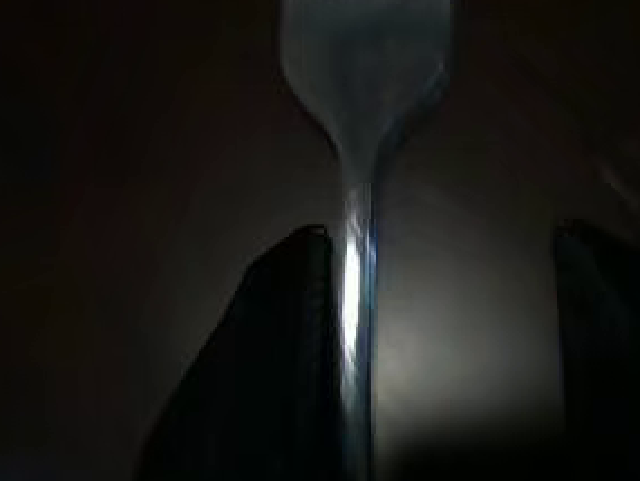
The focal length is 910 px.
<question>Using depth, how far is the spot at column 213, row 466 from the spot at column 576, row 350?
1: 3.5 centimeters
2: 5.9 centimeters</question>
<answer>1: 3.5 centimeters</answer>
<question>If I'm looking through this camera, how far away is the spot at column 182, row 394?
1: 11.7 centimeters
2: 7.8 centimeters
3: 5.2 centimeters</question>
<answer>2: 7.8 centimeters</answer>
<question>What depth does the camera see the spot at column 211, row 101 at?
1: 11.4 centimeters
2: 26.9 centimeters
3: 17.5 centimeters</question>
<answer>1: 11.4 centimeters</answer>
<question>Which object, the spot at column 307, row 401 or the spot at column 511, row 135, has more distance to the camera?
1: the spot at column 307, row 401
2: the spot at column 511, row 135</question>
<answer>2: the spot at column 511, row 135</answer>
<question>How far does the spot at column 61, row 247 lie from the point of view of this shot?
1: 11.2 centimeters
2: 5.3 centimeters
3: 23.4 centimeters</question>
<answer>1: 11.2 centimeters</answer>
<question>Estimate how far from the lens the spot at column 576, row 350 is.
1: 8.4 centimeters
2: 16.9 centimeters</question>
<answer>1: 8.4 centimeters</answer>
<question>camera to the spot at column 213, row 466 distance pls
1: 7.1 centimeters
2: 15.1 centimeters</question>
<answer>1: 7.1 centimeters</answer>
